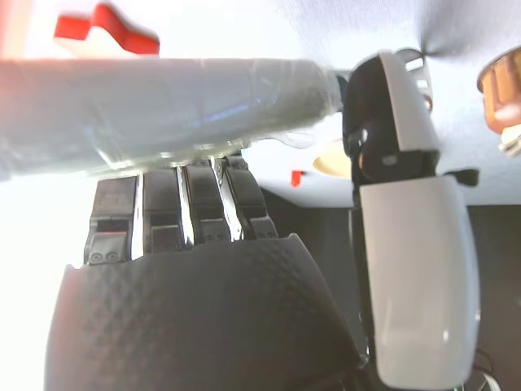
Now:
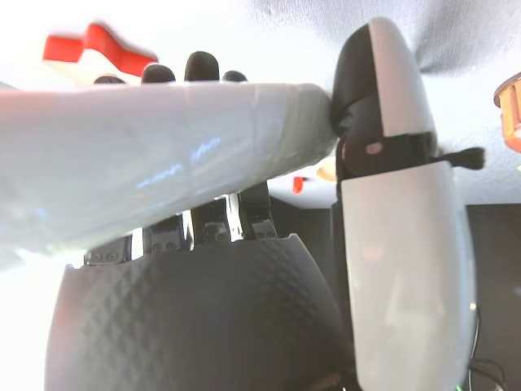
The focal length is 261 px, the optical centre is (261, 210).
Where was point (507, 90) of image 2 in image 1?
[488, 75]
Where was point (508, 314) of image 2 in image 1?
[506, 315]
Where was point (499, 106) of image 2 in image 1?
[481, 89]
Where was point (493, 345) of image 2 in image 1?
[490, 346]
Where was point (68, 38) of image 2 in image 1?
[77, 18]
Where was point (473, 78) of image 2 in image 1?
[455, 62]
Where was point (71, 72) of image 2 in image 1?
[78, 49]
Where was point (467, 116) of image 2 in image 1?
[454, 104]
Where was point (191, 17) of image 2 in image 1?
out of view
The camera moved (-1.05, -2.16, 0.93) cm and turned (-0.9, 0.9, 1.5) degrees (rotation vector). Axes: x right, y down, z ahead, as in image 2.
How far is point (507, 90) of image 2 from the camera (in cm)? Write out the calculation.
Same point in image 1: (488, 75)
Lens distortion: too large to triangulate
Depth ≈ 16.1 cm
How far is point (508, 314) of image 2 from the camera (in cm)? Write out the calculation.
Same point in image 1: (506, 315)
Lens distortion: too large to triangulate
Depth ≈ 52.8 cm
